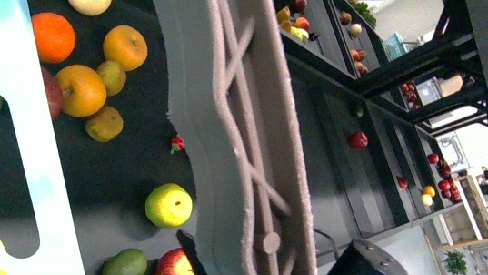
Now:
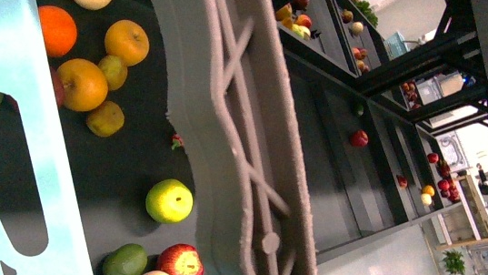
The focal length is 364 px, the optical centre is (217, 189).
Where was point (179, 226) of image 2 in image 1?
[179, 229]
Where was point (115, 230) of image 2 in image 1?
[115, 235]
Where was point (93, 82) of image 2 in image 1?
[91, 87]
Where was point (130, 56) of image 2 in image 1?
[128, 62]
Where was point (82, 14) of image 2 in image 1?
[80, 20]
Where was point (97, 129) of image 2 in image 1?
[96, 135]
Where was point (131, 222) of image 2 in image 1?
[130, 227]
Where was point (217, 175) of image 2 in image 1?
moved
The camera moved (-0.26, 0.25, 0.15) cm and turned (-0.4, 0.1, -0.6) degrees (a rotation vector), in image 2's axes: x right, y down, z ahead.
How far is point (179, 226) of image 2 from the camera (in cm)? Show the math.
Match in image 1: (179, 229)
Lens distortion: small
Without the rotation = (179, 229) rotated by (0.4, -0.1, 0.6) degrees = (178, 226)
Parallax in x = 178 − 179 = -1 px, too small to triangulate
Estimated depth ≈ 68.9 cm
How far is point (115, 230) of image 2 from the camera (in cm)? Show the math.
Match in image 1: (115, 235)
Lens distortion: small
Without the rotation = (115, 235) rotated by (0.4, -0.1, 0.6) degrees = (114, 231)
Parallax in x = 114 − 115 = -1 px, too small to triangulate
Estimated depth ≈ 58.6 cm
